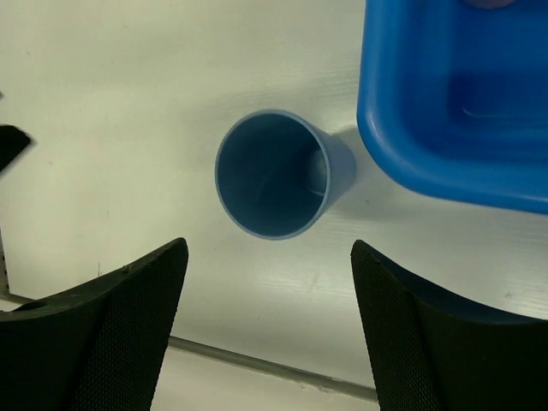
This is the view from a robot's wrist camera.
Of the point at x=68, y=32 and the blue cup seen at x=274, y=176, the more remote from the camera is the point at x=68, y=32.
Of the point at x=194, y=143 and the point at x=527, y=196, the more remote from the camera is the point at x=194, y=143.
Of the point at x=382, y=346 and the point at x=271, y=92, the more remote from the camera is the point at x=271, y=92.
Of the point at x=495, y=46 and the point at x=390, y=136, the more remote from the camera is the point at x=495, y=46.
The distance from the point at x=495, y=46 to the blue cup seen at x=274, y=176 is 206 millimeters.
